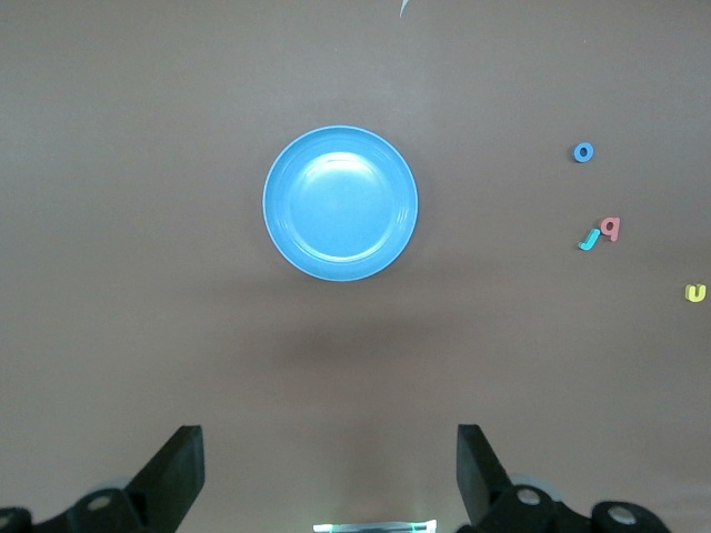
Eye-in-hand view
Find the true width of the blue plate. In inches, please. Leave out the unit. 7.7
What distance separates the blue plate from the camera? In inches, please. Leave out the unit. 22.1
